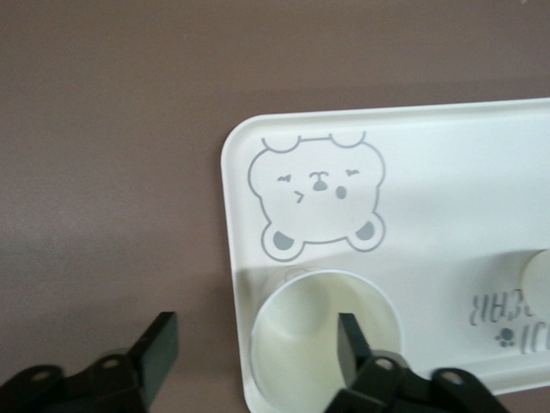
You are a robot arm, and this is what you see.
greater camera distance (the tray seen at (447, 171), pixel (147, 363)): tray seen at (447, 171)
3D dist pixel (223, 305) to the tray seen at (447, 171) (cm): 19.8
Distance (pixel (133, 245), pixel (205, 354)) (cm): 9.1
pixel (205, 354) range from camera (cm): 23.3
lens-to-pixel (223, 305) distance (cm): 23.6
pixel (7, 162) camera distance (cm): 22.0
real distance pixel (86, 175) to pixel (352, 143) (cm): 19.0
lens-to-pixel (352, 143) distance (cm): 24.8
